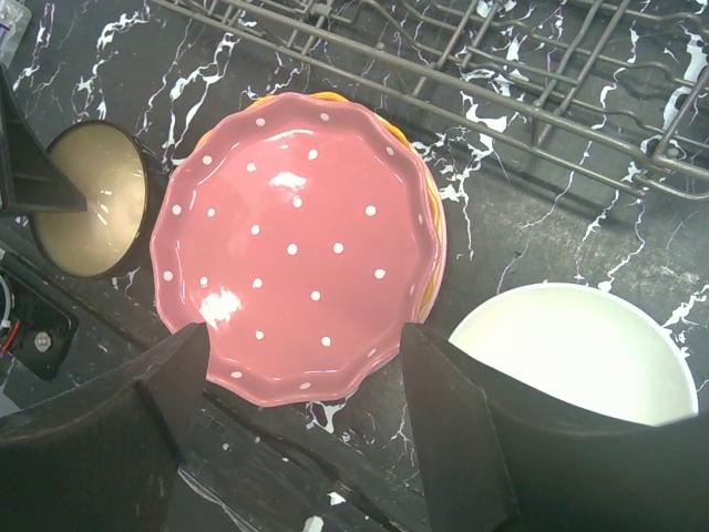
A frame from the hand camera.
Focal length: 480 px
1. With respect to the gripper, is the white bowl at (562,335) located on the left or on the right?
right
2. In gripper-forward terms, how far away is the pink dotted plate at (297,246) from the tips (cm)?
about 13.2 cm
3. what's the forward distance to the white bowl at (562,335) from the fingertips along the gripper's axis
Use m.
about 0.046 m
